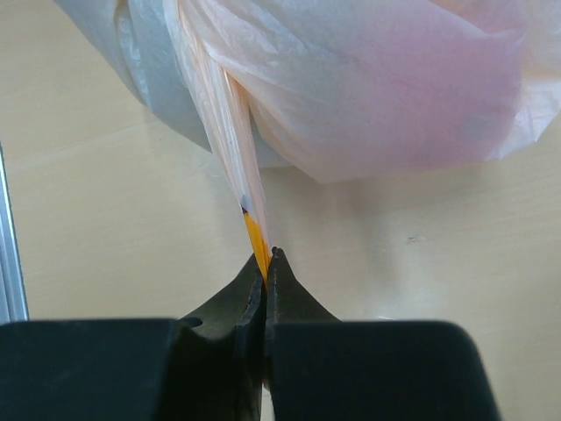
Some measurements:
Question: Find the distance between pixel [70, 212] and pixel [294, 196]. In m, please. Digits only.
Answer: 0.190

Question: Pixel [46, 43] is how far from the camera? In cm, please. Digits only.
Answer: 29.0

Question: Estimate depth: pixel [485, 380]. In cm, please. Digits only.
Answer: 3.1

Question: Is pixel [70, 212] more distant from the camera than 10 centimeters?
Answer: yes

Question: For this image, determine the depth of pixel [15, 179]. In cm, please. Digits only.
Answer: 29.7

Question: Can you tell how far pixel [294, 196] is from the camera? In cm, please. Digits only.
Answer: 26.4

